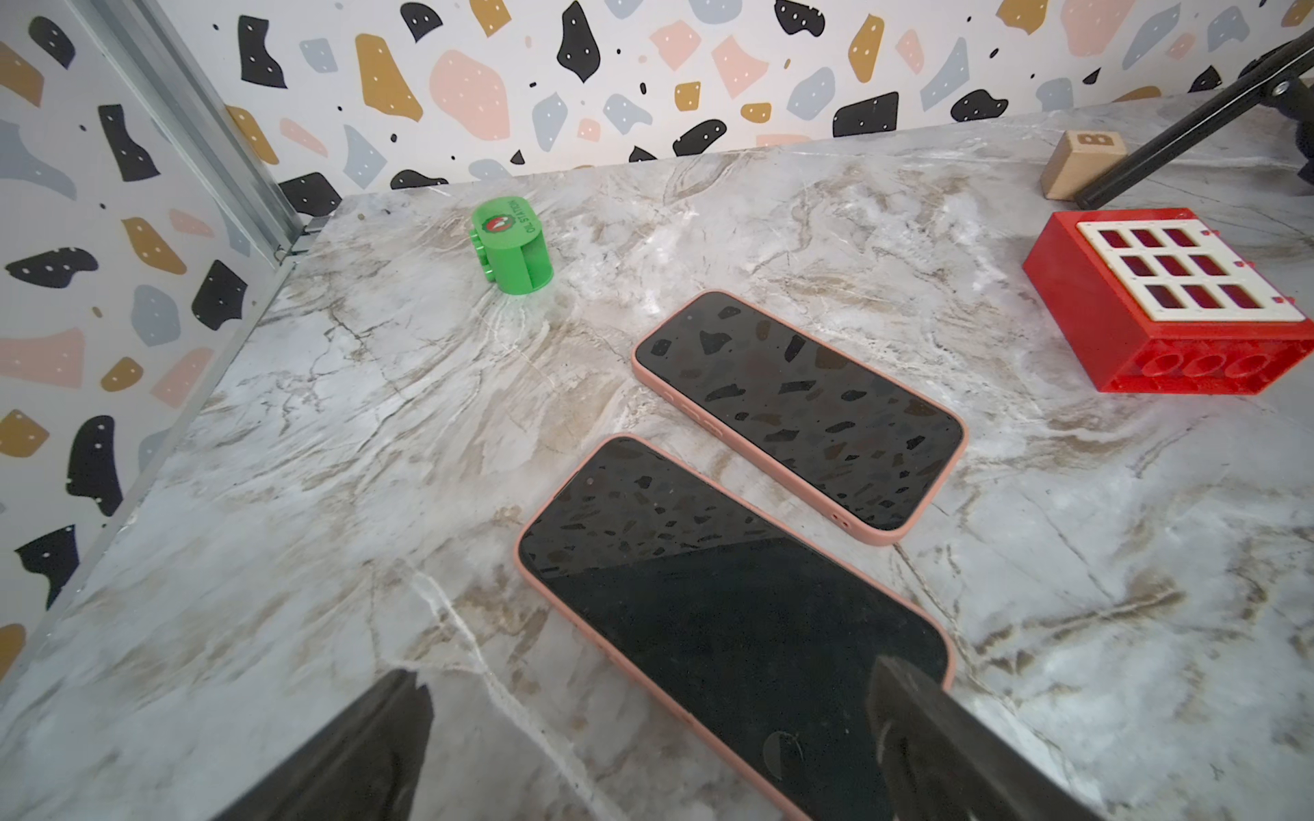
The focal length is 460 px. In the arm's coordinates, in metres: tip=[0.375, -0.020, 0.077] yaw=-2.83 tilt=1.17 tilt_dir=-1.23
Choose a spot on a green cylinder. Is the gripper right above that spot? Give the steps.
Green cylinder: at (513, 245)
Going straight down, the gripper lands at: (664, 744)
Gap right in the picture ≈ -0.082 m
Gap up in the picture ≈ 0.230 m
Picture right, in the arm's axes = (cos(yaw), sin(yaw)) = (cos(-2.83), sin(-2.83)) = (-0.952, -0.307)
Picture up, in the arm's axes = (-sin(yaw), cos(yaw)) = (0.307, -0.952)
Move = gap right · picture right + gap up · picture up = -0.082 · (-0.952, -0.307) + 0.230 · (0.307, -0.952) = (0.149, -0.194) m
Target = tip + move = (0.375, -0.020) + (0.149, -0.194) = (0.524, -0.214) m
Distance to move = √(0.149² + (-0.194)²) = 0.245 m
Lined up (within 0.02 m)? 0.245 ≥ 0.02, so no
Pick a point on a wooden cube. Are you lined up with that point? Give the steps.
Wooden cube: at (1081, 164)
Going straight down, the gripper lands at: (664, 744)
Gap right in the picture ≈ 0.277 m
Gap up in the picture ≈ 0.288 m
Picture right, in the arm's axes = (cos(yaw), sin(yaw)) = (cos(-2.83), sin(-2.83)) = (-0.952, -0.307)
Picture up, in the arm's axes = (-sin(yaw), cos(yaw)) = (0.307, -0.952)
Move = gap right · picture right + gap up · picture up = 0.277 · (-0.952, -0.307) + 0.288 · (0.307, -0.952) = (-0.175, -0.359) m
Target = tip + move = (0.375, -0.020) + (-0.175, -0.359) = (0.200, -0.379) m
Distance to move = √((-0.175)² + (-0.359)²) = 0.399 m
Lined up (within 0.02 m)? 0.399 ≥ 0.02, so no
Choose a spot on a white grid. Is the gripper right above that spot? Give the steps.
White grid: at (1174, 299)
Going straight down, the gripper lands at: (664, 744)
Gap right in the picture ≈ 0.232 m
Gap up in the picture ≈ 0.148 m
Picture right, in the arm's axes = (cos(yaw), sin(yaw)) = (cos(-2.83), sin(-2.83)) = (-0.952, -0.307)
Picture up, in the arm's axes = (-sin(yaw), cos(yaw)) = (0.307, -0.952)
Move = gap right · picture right + gap up · picture up = 0.232 · (-0.952, -0.307) + 0.148 · (0.307, -0.952) = (-0.175, -0.212) m
Target = tip + move = (0.375, -0.020) + (-0.175, -0.212) = (0.200, -0.232) m
Distance to move = √((-0.175)² + (-0.212)²) = 0.275 m
Lined up (within 0.02 m)? 0.275 ≥ 0.02, so no
